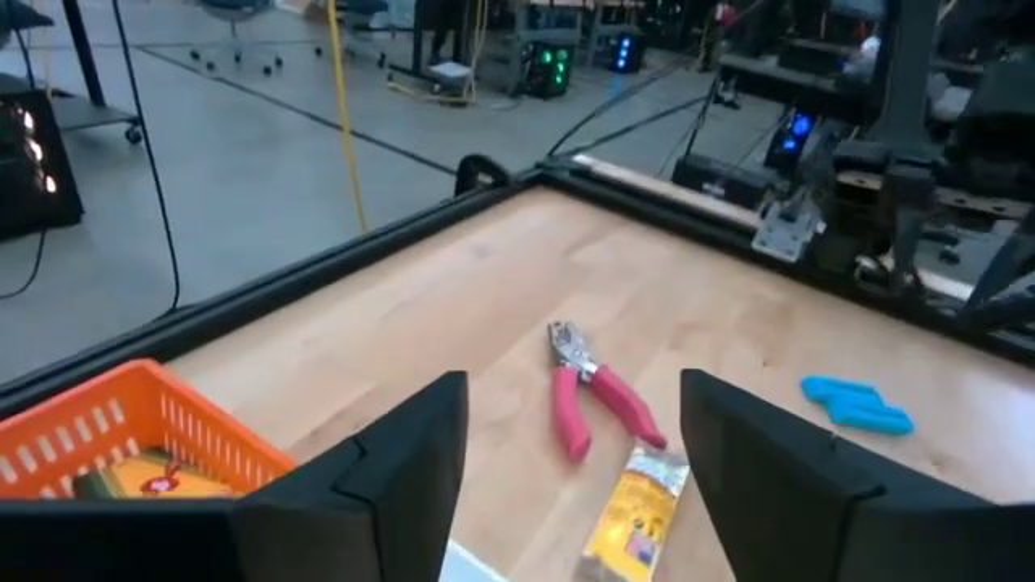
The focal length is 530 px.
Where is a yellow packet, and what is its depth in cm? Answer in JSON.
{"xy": [623, 548], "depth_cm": 25.8}
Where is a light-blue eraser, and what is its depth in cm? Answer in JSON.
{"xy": [882, 419], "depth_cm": 38.2}
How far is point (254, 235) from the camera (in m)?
2.132
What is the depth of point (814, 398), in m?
0.406
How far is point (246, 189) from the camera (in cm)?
246.7
